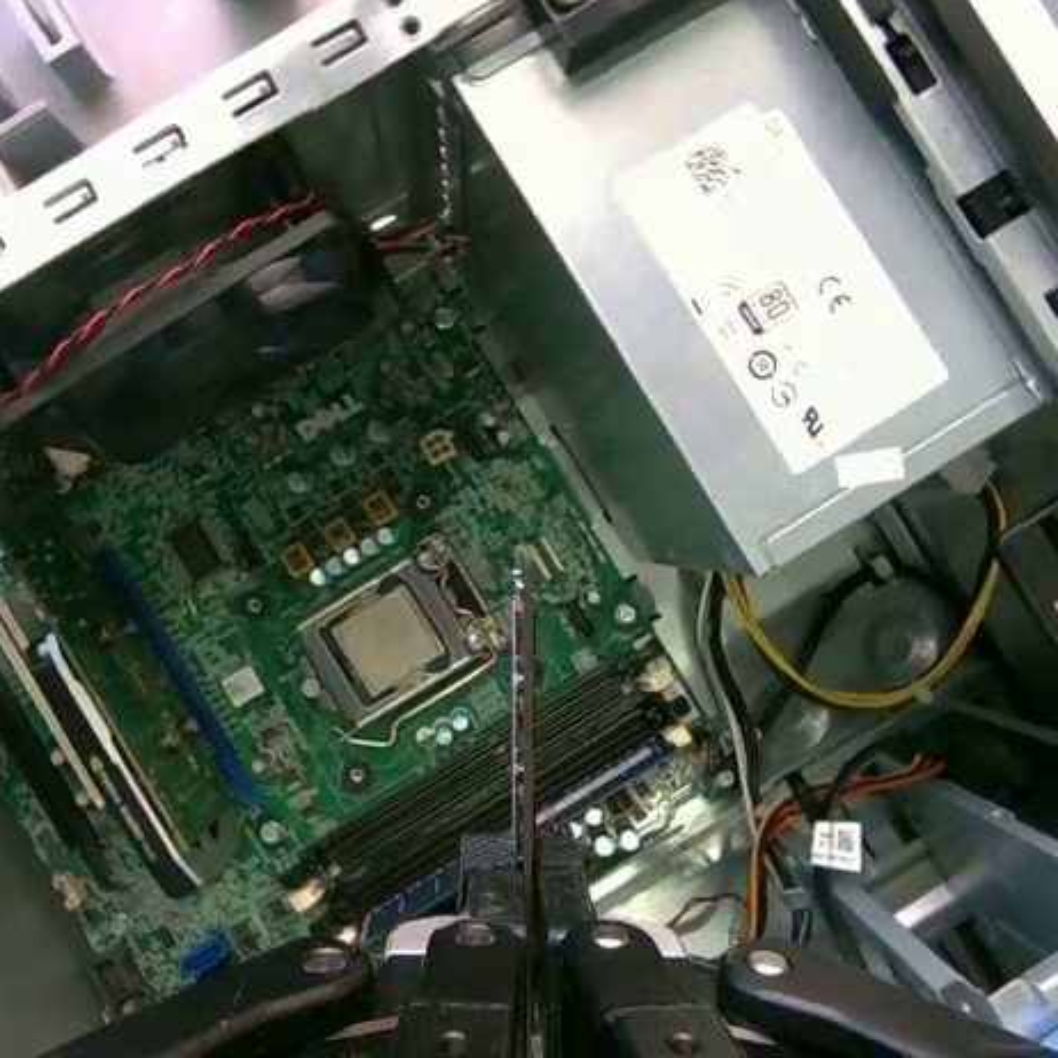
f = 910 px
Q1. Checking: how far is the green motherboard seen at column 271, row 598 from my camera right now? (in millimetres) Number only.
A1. 343

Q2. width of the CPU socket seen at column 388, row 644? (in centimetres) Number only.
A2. 6.6

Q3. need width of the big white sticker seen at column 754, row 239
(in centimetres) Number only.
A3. 4.2

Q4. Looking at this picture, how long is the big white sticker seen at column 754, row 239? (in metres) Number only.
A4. 0.078

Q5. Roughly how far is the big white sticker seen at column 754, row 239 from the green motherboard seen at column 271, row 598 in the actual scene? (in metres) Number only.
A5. 0.217

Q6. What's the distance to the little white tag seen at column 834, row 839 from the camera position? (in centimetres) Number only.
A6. 26.6

